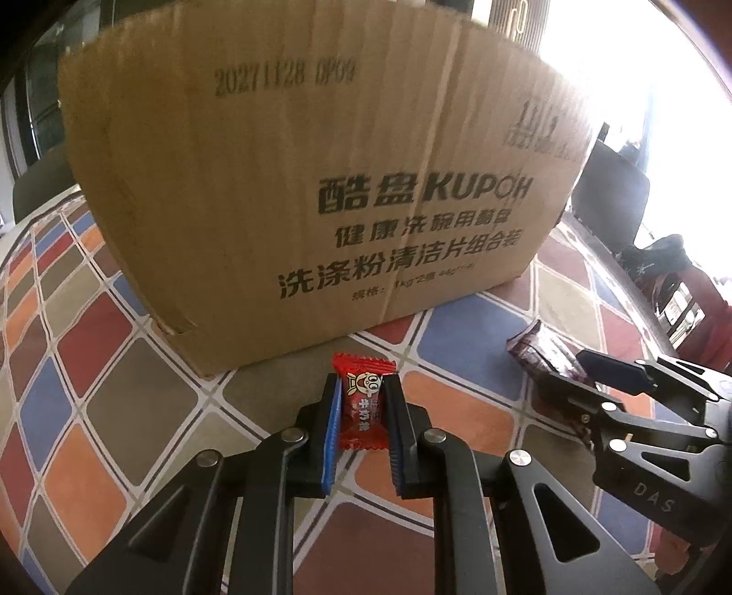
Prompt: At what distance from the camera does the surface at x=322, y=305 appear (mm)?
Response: Around 118mm

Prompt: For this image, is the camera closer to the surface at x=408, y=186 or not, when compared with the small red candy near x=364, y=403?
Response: Yes

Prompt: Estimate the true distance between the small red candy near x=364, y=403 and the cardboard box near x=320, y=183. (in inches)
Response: Around 3in

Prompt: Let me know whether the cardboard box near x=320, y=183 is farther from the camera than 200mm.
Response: No

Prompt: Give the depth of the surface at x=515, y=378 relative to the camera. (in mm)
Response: Around 146mm

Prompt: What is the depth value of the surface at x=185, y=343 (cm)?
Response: Around 10cm

